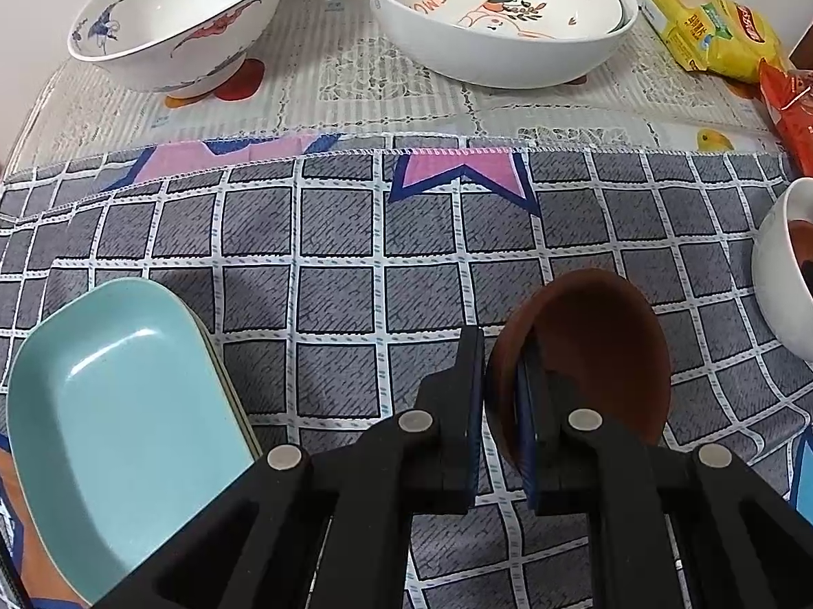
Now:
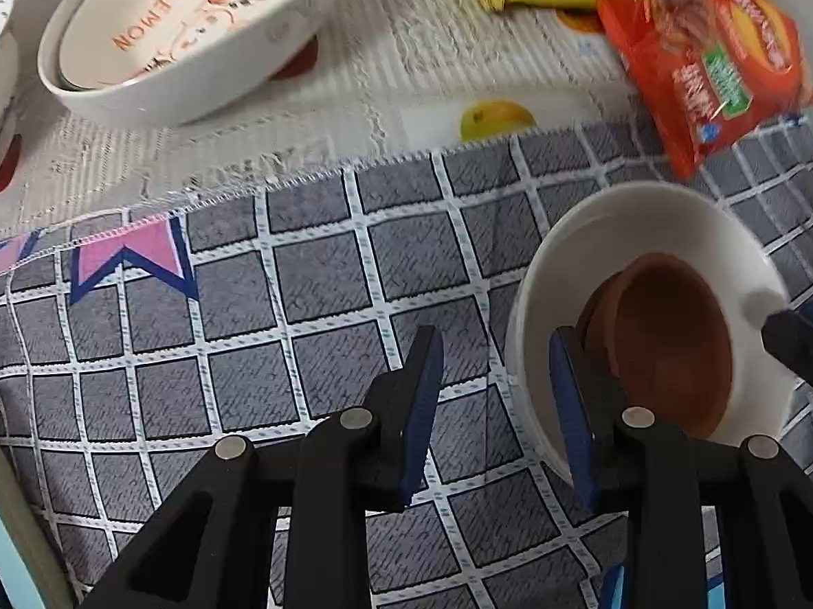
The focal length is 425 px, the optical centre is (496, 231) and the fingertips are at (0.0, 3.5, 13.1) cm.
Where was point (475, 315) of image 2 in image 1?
[722, 253]
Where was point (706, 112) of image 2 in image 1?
out of view
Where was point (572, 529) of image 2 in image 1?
[785, 397]
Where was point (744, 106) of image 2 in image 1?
out of view
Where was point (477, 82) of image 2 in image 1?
[692, 117]
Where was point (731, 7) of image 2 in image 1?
out of view
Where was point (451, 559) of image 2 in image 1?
[724, 416]
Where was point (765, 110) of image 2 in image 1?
out of view
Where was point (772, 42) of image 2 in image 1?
out of view
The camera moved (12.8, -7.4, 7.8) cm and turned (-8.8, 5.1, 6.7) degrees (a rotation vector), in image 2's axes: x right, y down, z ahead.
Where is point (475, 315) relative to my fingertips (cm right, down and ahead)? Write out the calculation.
In image 1: (722, 253)
Lens distortion: too large to triangulate
Depth by eye ~ 17.3 cm
Right of the camera = (x - centre x) * depth / focal length = (475 - 496) * 17.3 / 425 = -0.9 cm
Down from the camera = (y - centre y) * depth / focal length = (315 - 231) * 17.3 / 425 = 3.4 cm
Offset = (right, down, depth) - fingertips = (-0.9, 3.4, 17.3) - (0.0, 3.5, 13.1) = (-0.9, -0.1, 4.2) cm
Between the fingers? no
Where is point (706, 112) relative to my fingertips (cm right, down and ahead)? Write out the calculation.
In image 1: out of view, so can't triangulate
Depth by eye ~ 19.9 cm
Right of the camera ~ 11.2 cm
Down from the camera ~ -6.3 cm
Offset = (right, down, depth) - fingertips = (11.2, -6.3, 19.9) - (0.0, 3.5, 13.1) = (11.2, -9.8, 6.8) cm
Between the fingers? no
